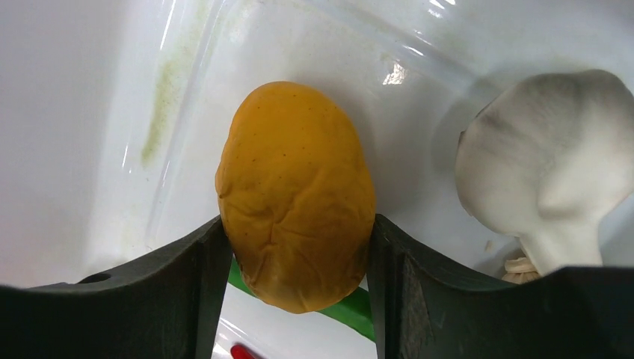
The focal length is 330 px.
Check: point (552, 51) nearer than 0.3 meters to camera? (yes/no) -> yes
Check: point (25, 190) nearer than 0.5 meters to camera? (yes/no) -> yes
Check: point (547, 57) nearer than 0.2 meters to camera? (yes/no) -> yes
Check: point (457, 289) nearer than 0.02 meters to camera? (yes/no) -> no
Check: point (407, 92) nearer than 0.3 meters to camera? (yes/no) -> yes
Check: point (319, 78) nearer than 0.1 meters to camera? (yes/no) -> no
